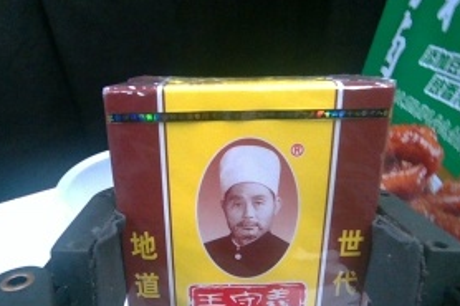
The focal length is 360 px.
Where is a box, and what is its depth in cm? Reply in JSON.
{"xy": [265, 177], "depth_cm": 7.9}
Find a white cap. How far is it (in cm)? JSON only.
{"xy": [249, 161], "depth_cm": 7.8}
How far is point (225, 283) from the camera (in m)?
0.09
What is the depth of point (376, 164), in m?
0.08
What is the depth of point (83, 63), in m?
0.99
